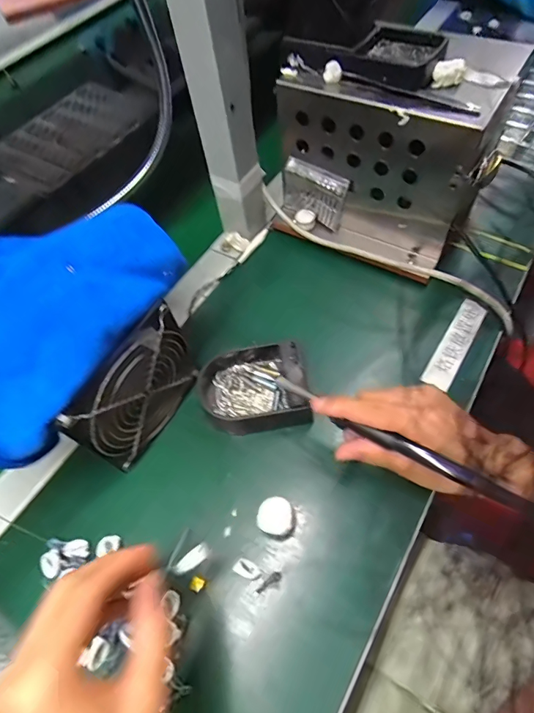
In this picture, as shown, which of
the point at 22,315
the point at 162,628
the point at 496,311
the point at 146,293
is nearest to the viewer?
the point at 162,628

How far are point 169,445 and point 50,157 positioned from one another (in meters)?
0.55

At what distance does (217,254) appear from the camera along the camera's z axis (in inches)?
20.25

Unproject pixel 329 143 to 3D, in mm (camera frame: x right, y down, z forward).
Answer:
(63, -216, 419)

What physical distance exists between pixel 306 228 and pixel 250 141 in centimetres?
11.5

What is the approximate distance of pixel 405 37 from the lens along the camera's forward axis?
39.8 cm

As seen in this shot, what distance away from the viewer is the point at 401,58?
1.252 ft

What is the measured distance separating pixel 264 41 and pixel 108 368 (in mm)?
335

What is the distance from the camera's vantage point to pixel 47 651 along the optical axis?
0.20 meters

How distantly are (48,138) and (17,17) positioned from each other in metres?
0.55

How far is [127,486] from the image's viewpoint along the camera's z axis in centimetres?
37.8

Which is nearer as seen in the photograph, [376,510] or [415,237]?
[376,510]

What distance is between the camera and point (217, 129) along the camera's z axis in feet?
1.32

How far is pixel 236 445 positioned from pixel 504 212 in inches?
19.30

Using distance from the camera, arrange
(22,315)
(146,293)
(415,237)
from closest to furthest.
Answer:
(22,315) < (146,293) < (415,237)

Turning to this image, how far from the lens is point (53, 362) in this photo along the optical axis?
0.28m

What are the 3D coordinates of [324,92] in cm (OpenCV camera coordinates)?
(5.5, -24.8, 38.8)

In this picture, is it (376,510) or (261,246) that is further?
(261,246)

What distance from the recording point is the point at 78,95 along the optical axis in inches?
28.88

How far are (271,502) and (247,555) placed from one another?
0.05 metres

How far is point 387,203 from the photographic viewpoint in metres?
0.44

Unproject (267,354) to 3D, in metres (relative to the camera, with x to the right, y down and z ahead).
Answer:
(0.001, -0.002, 0.422)
